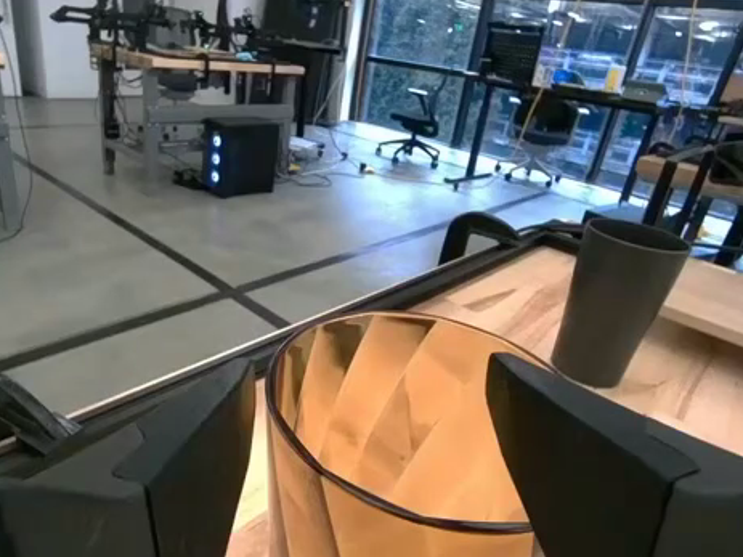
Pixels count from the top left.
fingertip distance (the black cup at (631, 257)) ... 14.1 inches
sideways and up-down fingertip shift to the amber tumbler ... 1.1 inches to the right; 2.5 inches down
the amber tumbler forward separation from the gripper tips along the gripper's axis ... 1.5 inches
